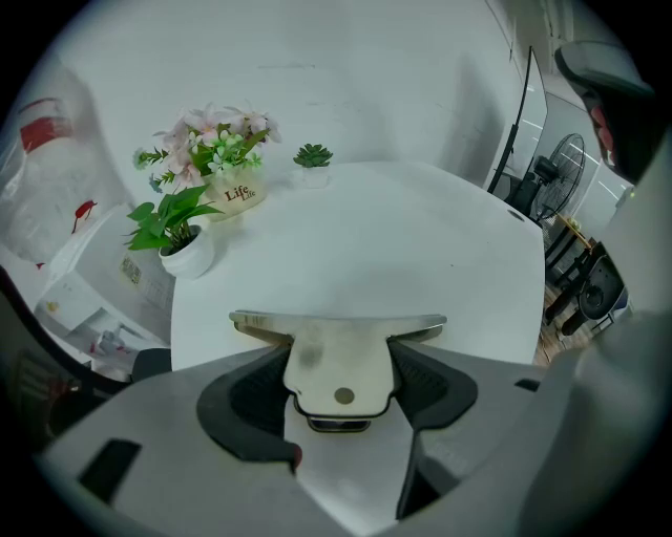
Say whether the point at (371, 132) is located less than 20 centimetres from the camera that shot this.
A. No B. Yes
A
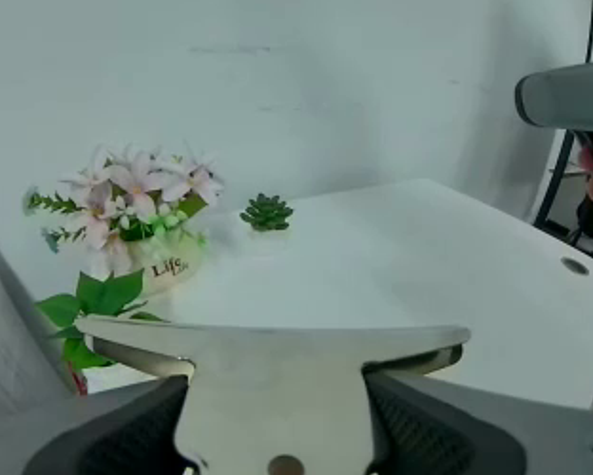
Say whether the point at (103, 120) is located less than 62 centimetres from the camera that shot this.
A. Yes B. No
A
